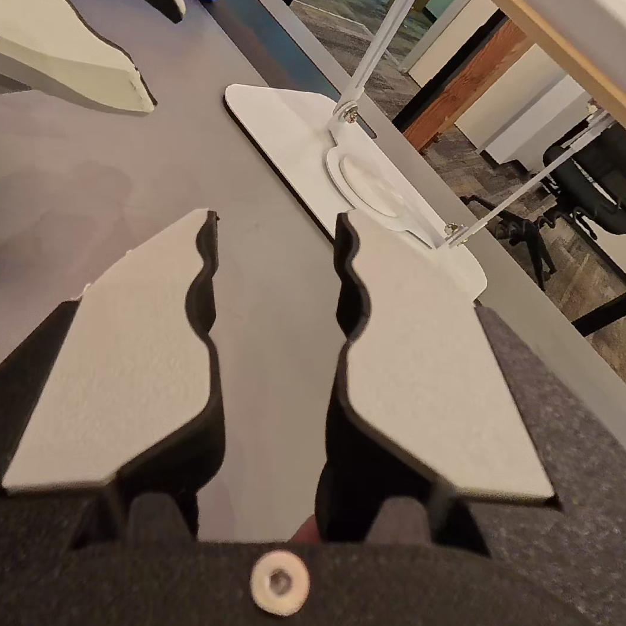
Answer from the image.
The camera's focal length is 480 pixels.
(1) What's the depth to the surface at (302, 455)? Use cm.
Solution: 19.9 centimeters
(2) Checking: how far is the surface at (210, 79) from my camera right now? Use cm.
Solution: 32.2 centimeters
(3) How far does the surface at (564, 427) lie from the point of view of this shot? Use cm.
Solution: 7.6 centimeters
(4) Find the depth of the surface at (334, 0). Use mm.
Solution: 3862 millimeters
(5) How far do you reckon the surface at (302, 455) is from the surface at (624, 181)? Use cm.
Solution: 290.1 centimeters
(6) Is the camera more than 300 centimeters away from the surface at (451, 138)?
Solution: yes
